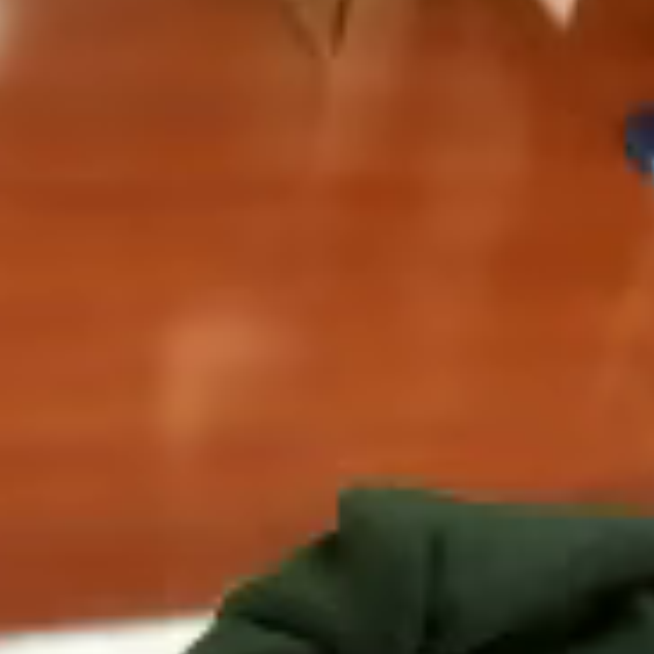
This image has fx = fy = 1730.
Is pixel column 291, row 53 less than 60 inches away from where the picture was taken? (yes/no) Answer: no
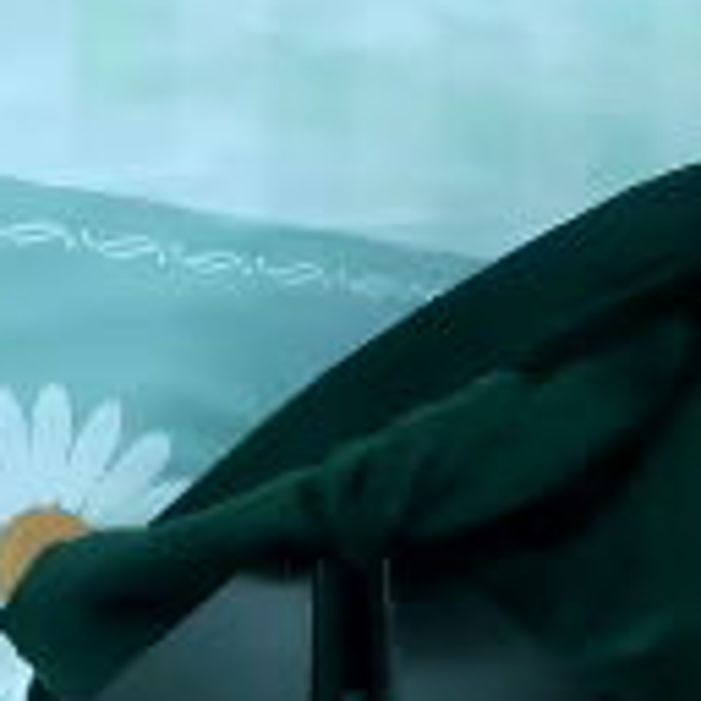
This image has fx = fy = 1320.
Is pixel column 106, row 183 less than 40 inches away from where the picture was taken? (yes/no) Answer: yes
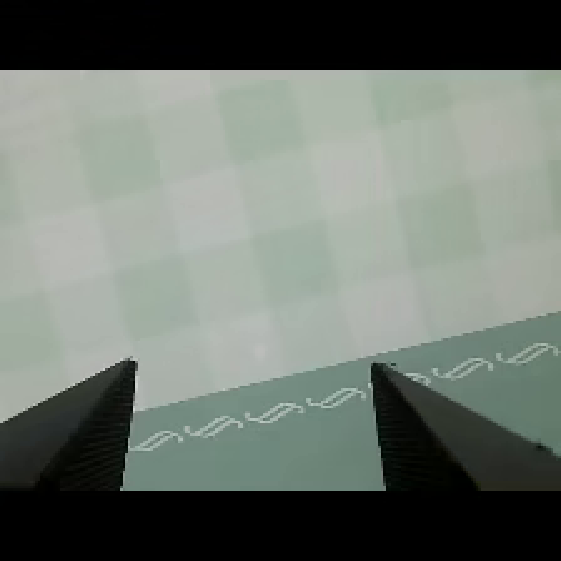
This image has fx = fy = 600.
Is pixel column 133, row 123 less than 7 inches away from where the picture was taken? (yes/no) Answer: no
